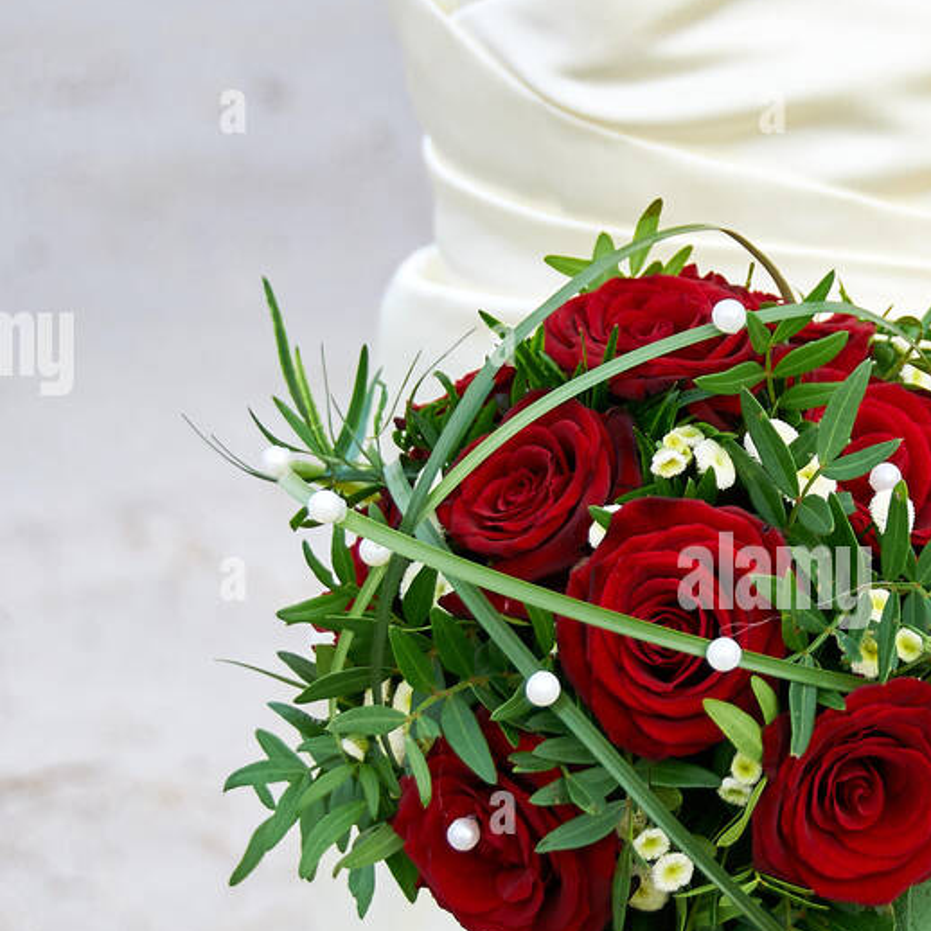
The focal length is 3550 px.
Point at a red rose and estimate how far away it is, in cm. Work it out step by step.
Position in the image: (683, 599)
Opposite edges: (628, 750), (707, 500)
Apparent span = √((707 - 628)² + (750 - 500)²) = 262 px
Physical span ≈ 8.5 cm
Depth = focal length × physical span / apparent span = 3550 × 8.5 / 262 = 115.2 cm
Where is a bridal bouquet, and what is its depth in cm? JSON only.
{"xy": [665, 795], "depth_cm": 117.9}
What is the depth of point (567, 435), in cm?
119.6
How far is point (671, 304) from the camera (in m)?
1.23
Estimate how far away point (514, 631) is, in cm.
119.6
